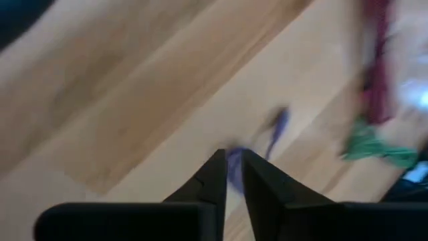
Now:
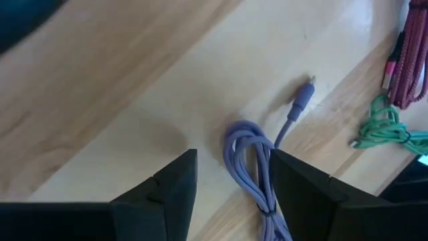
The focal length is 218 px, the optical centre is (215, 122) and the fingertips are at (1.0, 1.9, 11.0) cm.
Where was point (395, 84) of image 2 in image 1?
[373, 107]
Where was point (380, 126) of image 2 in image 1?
[364, 141]
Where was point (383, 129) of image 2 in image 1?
[367, 144]
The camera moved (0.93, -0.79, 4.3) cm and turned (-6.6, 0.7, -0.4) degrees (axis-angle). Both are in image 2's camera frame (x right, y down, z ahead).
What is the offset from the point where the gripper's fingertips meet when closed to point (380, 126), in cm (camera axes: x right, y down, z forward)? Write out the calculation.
In image 1: (364, 141)
Lens distortion: small
With the camera's turn undone = (364, 141) rotated by (6.6, -0.7, 0.4) degrees = (360, 117)
Shift in x = 360 - 380 = -20 px
Pixels from centre = 360 - 215 = 145 px
Depth = (focal length × move right - pixels from centre × move ahead) / shift = (218 × 0.93 - 145 × 4.3) / (-20) = (202.74 - 623.5) / (-20) = -420.76 / (-20) = 21.0 cm
Right of the camera ≈ 16.1 cm
Down from the camera ≈ 0.4 cm
From the fingertips = (right, down, depth) - fingertips = (16.1, 0.4, 21.0) - (1.0, 1.9, 11.0) = (15.1, -1.5, 10.0) cm
Would the fingertips close on that exact spot? no
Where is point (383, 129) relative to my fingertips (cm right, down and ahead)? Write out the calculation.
In image 1: (367, 144)
Lens distortion: small
With the camera's turn undone = (367, 144) rotated by (6.6, -0.7, 0.4) degrees = (362, 120)
Shift in x = 362 - 383 = -21 px
Pixels from centre = 362 - 215 = 147 px
Depth = (focal length × move right - pixels from centre × move ahead) / shift = (218 × 0.93 - 147 × 4.3) / (-21) = (202.74 - 632.1) / (-21) = -429.36 / (-21) = 20.4 cm
Right of the camera ≈ 16.0 cm
Down from the camera ≈ 0.7 cm
From the fingertips = (right, down, depth) - fingertips = (16.0, 0.7, 20.4) - (1.0, 1.9, 11.0) = (15.0, -1.2, 9.4) cm
Would the fingertips close on that exact spot? no
